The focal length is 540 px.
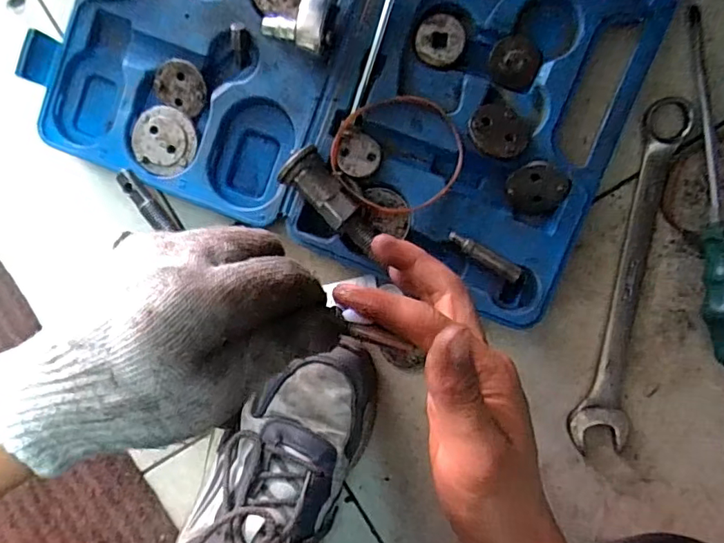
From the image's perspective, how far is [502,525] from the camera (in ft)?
0.74

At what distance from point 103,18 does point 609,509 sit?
52.3 cm

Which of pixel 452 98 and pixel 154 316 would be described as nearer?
pixel 154 316

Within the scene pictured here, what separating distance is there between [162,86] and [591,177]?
0.32 metres

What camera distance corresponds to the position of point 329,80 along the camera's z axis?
0.38 m

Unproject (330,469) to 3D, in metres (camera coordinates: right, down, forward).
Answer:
(-0.021, 0.135, 0.369)

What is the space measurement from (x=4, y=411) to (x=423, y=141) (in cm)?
28.9

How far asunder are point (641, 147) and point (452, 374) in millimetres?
267

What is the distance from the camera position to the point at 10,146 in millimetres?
444

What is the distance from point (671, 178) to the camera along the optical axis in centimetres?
37.9

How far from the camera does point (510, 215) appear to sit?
0.38 meters

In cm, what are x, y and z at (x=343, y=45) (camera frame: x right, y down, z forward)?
(-1.3, -15.8, 37.7)

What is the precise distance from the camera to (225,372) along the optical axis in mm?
215

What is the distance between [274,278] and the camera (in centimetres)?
21.6

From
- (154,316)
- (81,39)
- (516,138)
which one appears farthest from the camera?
(81,39)

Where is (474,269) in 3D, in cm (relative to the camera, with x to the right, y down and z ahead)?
(8.2, -0.2, 39.0)

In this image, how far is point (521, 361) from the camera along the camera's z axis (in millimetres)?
404

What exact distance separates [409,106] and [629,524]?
0.35m

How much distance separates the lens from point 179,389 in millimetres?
207

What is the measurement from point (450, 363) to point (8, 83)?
434 mm

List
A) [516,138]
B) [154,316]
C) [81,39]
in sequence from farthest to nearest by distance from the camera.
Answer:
1. [81,39]
2. [516,138]
3. [154,316]

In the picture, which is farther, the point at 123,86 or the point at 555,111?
the point at 123,86
